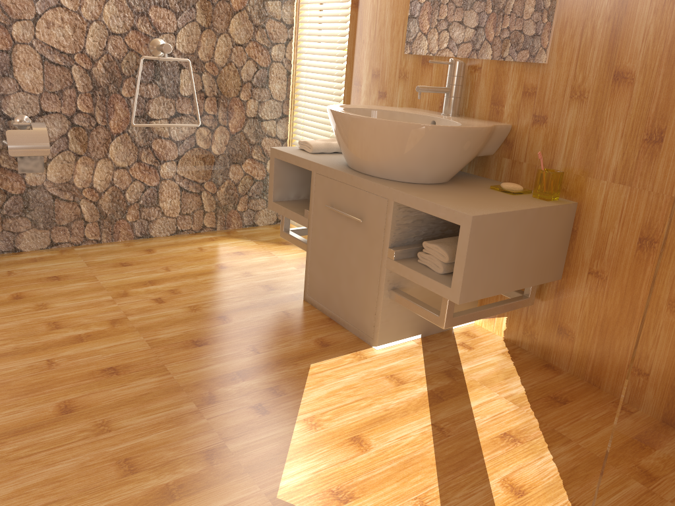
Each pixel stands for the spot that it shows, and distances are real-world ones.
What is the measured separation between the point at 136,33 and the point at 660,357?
248 cm

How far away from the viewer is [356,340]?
6.84ft

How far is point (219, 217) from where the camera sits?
314cm

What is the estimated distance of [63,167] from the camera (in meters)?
2.62

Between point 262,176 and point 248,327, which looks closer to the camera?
point 248,327

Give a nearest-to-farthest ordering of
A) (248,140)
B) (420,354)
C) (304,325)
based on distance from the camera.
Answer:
(420,354), (304,325), (248,140)

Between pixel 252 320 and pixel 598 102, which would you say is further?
pixel 252 320

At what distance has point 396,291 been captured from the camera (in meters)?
1.96

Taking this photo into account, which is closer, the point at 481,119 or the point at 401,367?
the point at 401,367

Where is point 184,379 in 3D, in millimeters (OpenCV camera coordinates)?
(-459, 379, 1757)

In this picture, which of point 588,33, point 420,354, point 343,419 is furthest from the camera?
point 420,354

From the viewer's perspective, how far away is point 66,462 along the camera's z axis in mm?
1377

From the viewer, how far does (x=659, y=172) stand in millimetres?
1663

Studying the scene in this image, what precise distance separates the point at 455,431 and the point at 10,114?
7.09 feet

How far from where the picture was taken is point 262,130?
3129 mm

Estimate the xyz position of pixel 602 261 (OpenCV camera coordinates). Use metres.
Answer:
(0.83, 0.03, 1.84)

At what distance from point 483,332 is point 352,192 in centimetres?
75

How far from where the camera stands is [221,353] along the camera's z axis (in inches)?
75.7

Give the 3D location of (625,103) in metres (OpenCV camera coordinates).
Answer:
(0.85, -0.44, 1.72)

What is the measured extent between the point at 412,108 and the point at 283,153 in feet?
1.84

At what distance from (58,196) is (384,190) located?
1.60 metres

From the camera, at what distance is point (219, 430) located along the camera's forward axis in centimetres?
154

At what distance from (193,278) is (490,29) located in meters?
1.54
